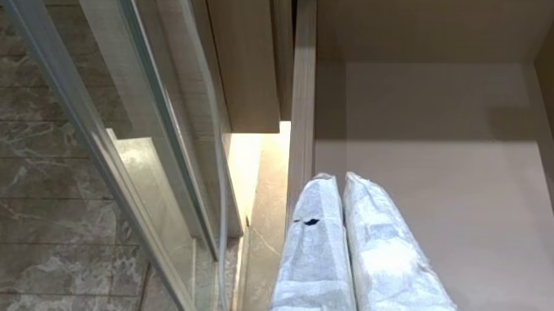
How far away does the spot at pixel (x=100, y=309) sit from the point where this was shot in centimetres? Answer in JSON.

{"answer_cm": 67.7}

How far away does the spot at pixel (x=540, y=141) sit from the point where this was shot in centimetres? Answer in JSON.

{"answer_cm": 53.6}

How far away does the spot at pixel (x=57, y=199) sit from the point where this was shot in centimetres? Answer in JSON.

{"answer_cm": 78.5}

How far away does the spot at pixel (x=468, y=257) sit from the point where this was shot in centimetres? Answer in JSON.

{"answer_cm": 47.1}

